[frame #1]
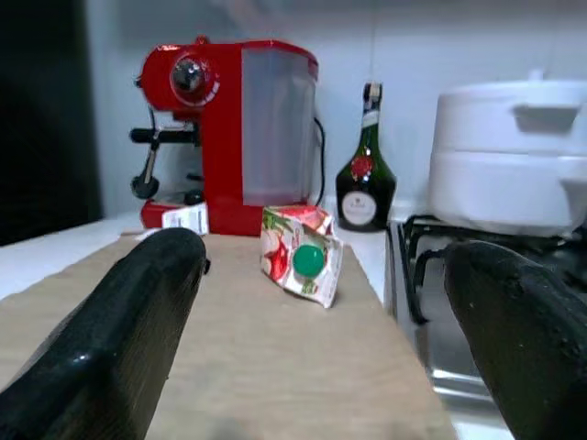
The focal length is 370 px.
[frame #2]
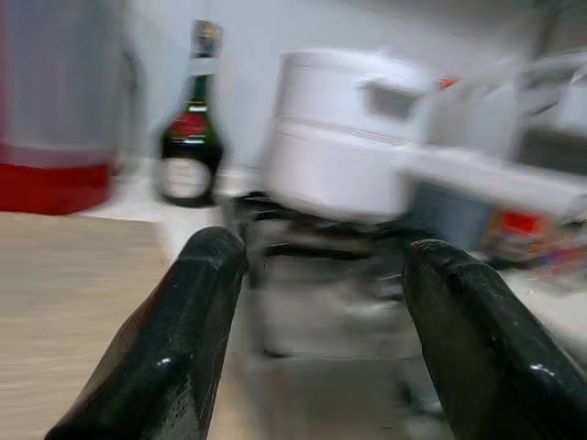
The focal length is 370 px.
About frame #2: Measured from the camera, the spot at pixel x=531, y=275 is 49.7 centimeters away.
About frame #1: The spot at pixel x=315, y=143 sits 68.9 centimeters from the camera.
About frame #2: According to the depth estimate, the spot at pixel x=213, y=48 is 49.5 centimeters from the camera.
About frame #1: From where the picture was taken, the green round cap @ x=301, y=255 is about 34.3 centimeters away.
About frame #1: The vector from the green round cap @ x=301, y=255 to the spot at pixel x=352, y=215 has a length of 29.1 centimeters.
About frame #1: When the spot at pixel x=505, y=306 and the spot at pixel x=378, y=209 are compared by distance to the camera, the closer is the spot at pixel x=505, y=306.
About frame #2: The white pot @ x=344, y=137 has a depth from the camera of 38.8 centimeters.
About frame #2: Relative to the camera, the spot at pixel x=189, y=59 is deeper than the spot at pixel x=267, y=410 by 39.3 centimeters.
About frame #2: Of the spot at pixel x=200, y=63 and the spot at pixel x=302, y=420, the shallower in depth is the spot at pixel x=302, y=420.
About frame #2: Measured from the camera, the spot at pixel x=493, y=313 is 6.3 centimeters away.
